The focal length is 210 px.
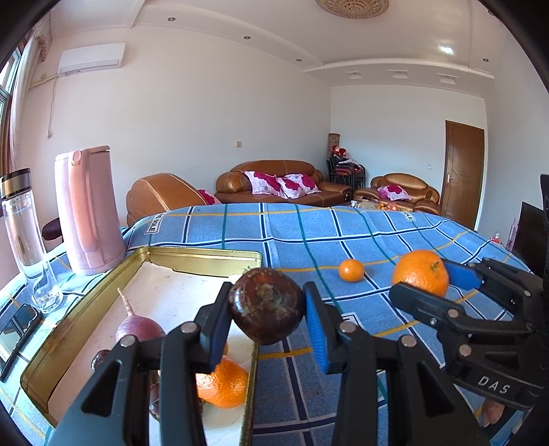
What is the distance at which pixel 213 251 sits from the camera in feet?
0.93

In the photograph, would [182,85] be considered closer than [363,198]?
Yes

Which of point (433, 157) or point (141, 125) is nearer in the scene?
point (141, 125)

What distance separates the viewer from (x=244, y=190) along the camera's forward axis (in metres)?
2.50

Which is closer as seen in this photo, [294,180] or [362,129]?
[294,180]

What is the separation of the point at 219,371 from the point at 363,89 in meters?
4.98

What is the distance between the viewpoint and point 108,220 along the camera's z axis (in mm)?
305

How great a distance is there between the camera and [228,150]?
2686 mm

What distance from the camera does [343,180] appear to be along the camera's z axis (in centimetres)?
372.1

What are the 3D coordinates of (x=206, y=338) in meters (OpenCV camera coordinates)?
(-0.024, 0.040, 0.072)

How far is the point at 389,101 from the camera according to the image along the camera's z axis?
10.097 feet

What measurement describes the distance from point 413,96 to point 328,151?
2.36 m

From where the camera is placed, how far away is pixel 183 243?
1.225 feet

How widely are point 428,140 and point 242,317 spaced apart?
446.6 centimetres

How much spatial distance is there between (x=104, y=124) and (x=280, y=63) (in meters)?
2.93

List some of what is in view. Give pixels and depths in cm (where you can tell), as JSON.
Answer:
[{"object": "gold tin tray", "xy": [192, 256], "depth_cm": 29.0}, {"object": "purple fruit", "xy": [139, 328], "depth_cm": 13.7}, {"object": "dark brown wrinkled fruit", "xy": [266, 305], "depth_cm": 9.6}, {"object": "clear bottle", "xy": [26, 233]}, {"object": "pink kettle", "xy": [88, 209]}, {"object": "phone", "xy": [17, 326]}]

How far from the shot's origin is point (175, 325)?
0.20 m

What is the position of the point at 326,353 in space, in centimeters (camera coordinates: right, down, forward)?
(2.2, 4.4, 6.8)
